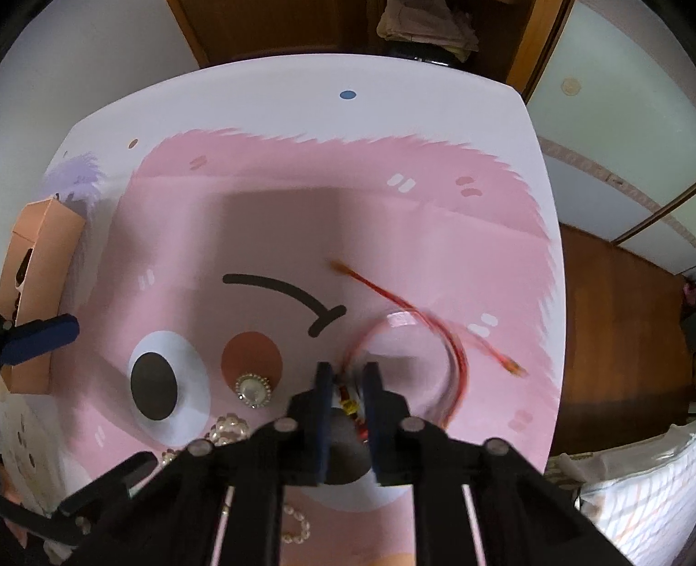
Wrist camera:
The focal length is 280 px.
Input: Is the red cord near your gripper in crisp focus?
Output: No, the red cord looks somewhat blurred, especially at its loose ends.
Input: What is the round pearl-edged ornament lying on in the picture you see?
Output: The pink cartoon-face surface
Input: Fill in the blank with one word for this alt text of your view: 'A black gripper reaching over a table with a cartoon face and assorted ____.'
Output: Jewelry
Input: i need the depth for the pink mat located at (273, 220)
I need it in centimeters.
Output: Approximately 15 cm.
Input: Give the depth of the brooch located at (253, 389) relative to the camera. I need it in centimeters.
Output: Approximately 12 cm.
